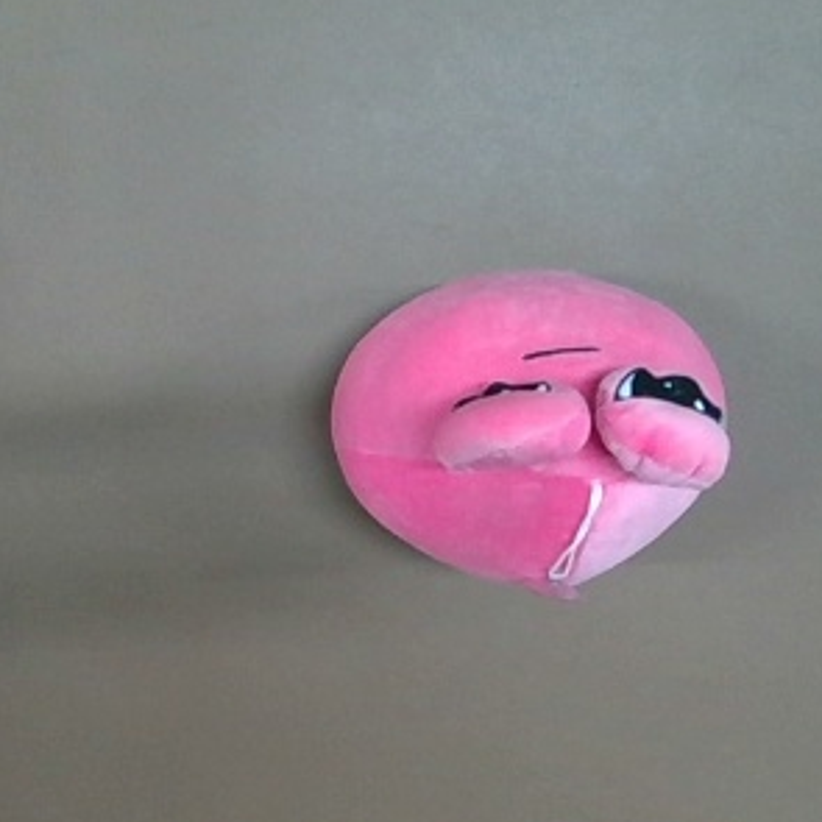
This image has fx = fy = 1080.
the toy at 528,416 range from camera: 41 cm.
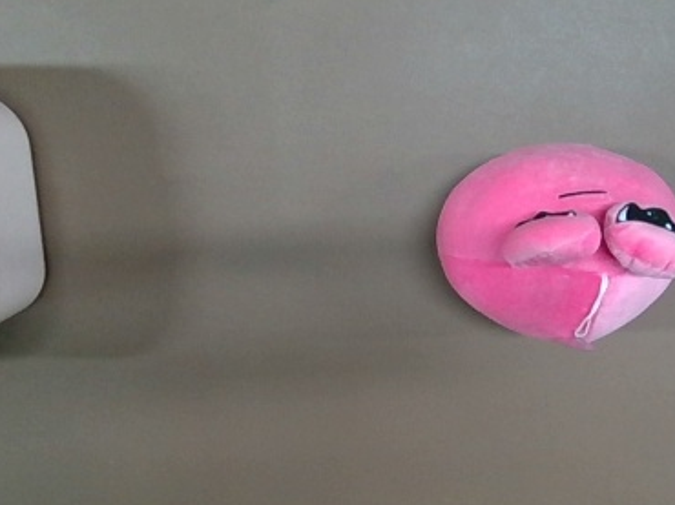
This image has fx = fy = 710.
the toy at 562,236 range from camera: 43 cm.
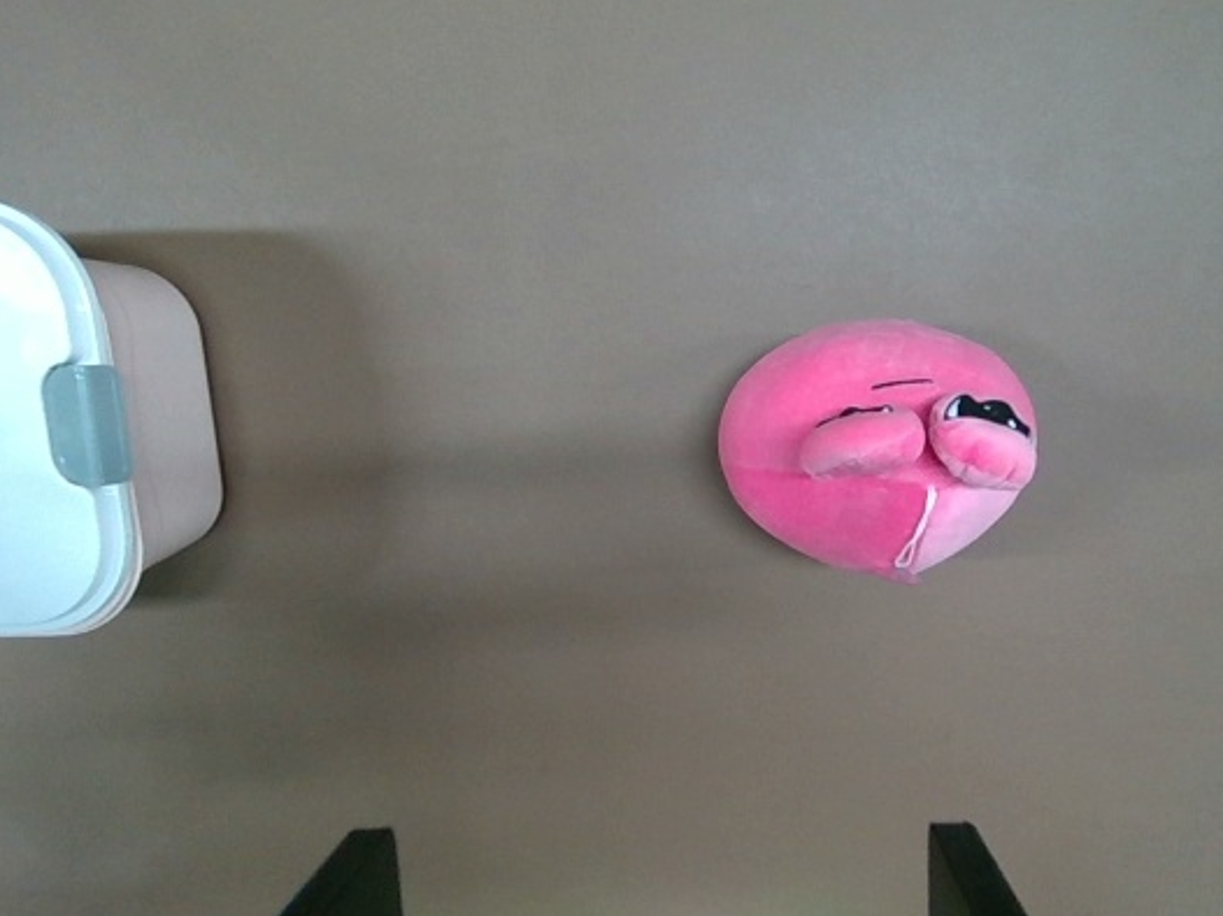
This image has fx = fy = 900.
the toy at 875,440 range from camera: 42 cm.
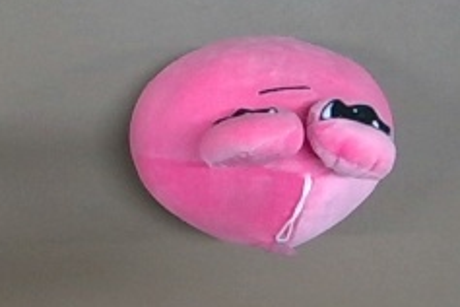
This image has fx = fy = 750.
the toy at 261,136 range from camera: 44 cm.
